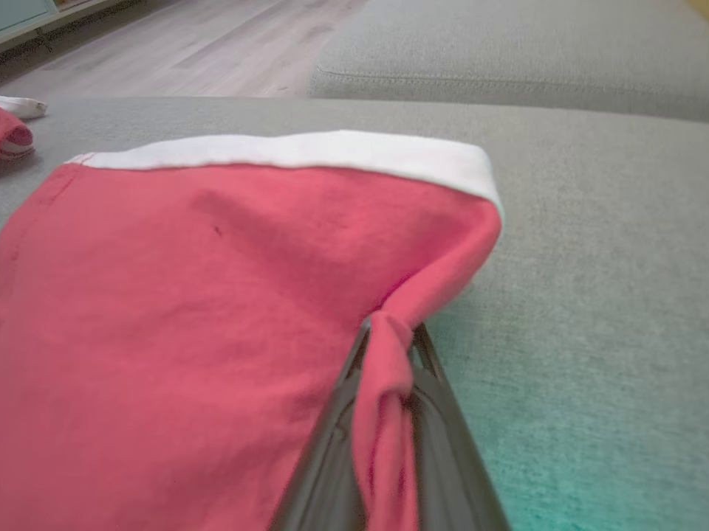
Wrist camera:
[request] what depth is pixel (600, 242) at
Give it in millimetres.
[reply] 145 mm
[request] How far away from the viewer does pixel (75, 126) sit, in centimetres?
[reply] 30 cm
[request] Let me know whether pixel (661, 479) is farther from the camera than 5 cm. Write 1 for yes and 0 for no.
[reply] 1
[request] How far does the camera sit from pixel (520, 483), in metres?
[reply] 0.09 m
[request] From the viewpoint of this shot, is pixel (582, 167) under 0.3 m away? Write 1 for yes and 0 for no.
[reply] 1
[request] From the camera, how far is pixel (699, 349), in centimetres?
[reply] 11 cm
